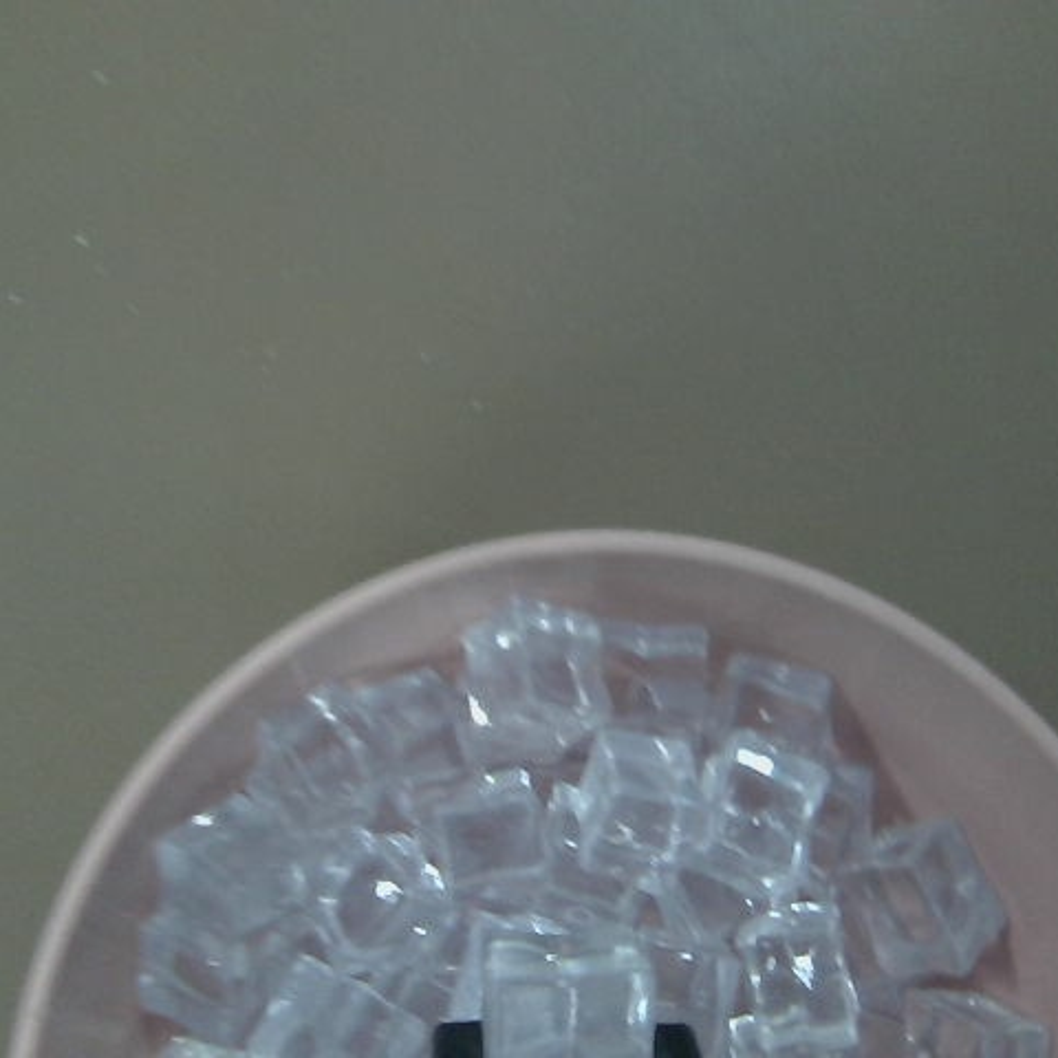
Query: Width of the ice cube @ (538, 699) please.
Result: about 0.028 m
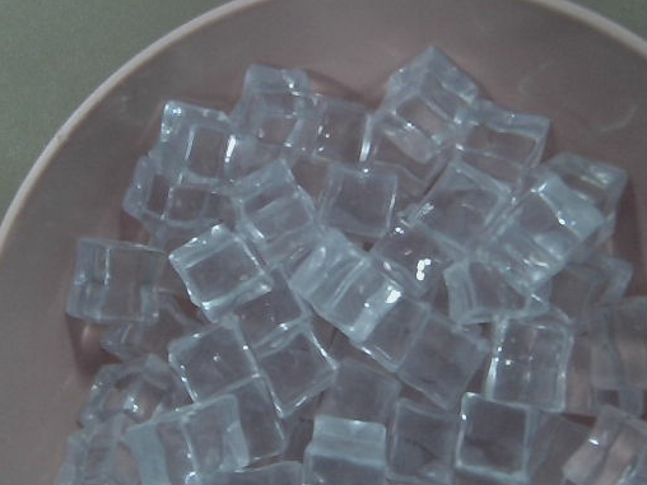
Query: Width of the ice @ (116, 280) please.
Result: about 0.025 m
